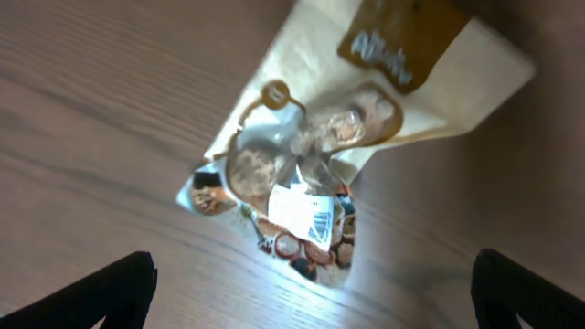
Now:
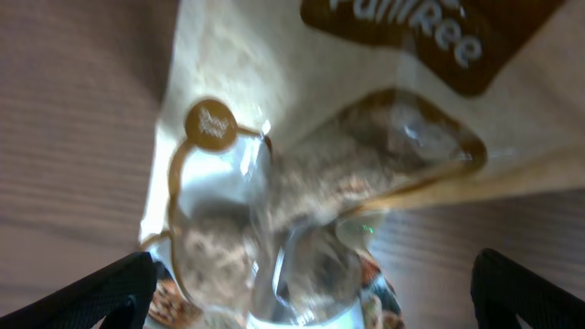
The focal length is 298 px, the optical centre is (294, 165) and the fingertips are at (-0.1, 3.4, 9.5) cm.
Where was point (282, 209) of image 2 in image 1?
[304, 137]
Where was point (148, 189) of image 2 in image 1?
[222, 126]
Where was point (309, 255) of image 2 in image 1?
[314, 161]
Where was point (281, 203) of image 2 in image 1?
[304, 133]
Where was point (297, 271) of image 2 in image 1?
[306, 165]
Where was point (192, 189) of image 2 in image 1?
[249, 131]
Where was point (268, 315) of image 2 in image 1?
[286, 185]
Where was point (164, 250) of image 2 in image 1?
[220, 163]
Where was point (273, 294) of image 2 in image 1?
[291, 176]
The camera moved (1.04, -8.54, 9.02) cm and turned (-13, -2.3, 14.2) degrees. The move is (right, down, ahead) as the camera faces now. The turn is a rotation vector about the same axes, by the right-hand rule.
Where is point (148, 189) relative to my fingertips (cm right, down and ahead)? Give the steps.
In image 1: (222, 126)
Lens distortion: small
Corrected for the turn = (222, 126) rotated by (13, 2.3, -14.2) degrees = (215, 74)
Shift in y = 74 − 189 = -115 px
Pixels from centre = 74 − 165 = -91 px
Depth = (focal length × move down − pixels from centre × move ahead) / shift = (298 × (-8.54) − (-91) × 9.02) / (-115) = (-2544.92 − (-820.82)) / (-115) = -1724.1 / (-115) = 15.0 cm
Right of the camera = (x − centre x) × depth / focal length = (148 − 294) × 15.0 / 298 = -7.3 cm
Down from the camera = (y − centre y) × depth / focal length = (189 − 165) × 15.0 / 298 = 1.2 cm
From the fingertips = (right, down, depth) − fingertips = (-7.3, 1.2, 15.0) − (-0.1, 3.4, 9.5) = (-7.2, -2.2, 5.5) cm
If I closed now, would that point be between the fingertips? no
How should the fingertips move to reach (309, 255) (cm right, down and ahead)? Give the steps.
In image 1: (314, 161)
Lens distortion: small
Corrected for the turn = (314, 161) rotated by (13, 2.3, -14.2) degrees = (317, 86)
Shift in y = 86 − 255 = -169 px
Pixels from centre = 86 − 165 = -79 px
Depth = (focal length × move down − pixels from centre × move ahead) / shift = (298 × (-8.54) − (-79) × 9.02) / (-169) = (-2544.92 − (-712.58)) / (-169) = -1832.34 / (-169) = 10.8 cm
Right of the camera = (x − centre x) × depth / focal length = (309 − 294) × 10.8 / 298 = 0.5 cm
Down from the camera = (y − centre y) × depth / focal length = (255 − 165) × 10.8 / 298 = 3.3 cm
From the fingertips = (right, down, depth) − fingertips = (0.5, 3.3, 10.8) − (-0.1, 3.4, 9.5) = (0.6, -0.1, 1.3) cm
If I closed now, would that point be between the fingertips? maybe
